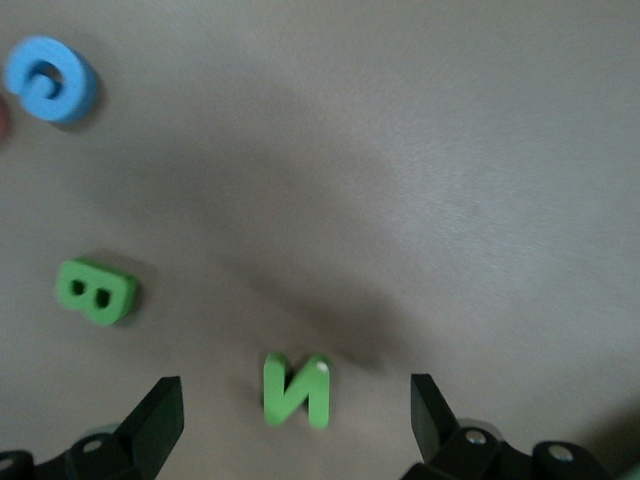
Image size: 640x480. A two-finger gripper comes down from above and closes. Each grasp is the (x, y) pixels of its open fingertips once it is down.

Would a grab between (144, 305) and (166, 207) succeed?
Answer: No

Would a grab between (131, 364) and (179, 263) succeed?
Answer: No

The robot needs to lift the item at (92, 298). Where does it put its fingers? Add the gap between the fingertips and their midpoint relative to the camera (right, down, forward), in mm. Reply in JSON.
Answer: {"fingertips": [[89, 335], [109, 242]], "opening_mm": 46, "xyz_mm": [-101, 22, 174]}

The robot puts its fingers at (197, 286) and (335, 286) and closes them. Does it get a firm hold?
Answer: No

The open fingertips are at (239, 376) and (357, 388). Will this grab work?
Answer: Yes

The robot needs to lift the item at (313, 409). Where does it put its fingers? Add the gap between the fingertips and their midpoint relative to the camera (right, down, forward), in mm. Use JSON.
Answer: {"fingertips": [[243, 387], [353, 390]], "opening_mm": 50, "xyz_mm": [-11, 67, 176]}

